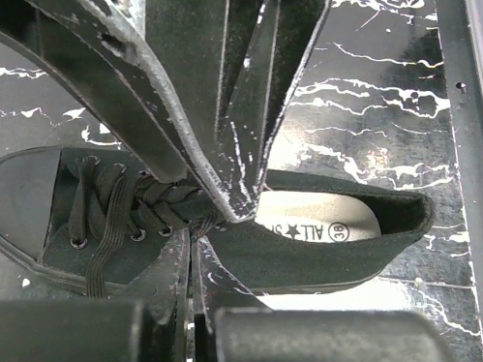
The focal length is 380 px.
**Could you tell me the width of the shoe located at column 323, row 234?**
around 3.6 inches

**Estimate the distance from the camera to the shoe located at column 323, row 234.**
around 9.1 inches

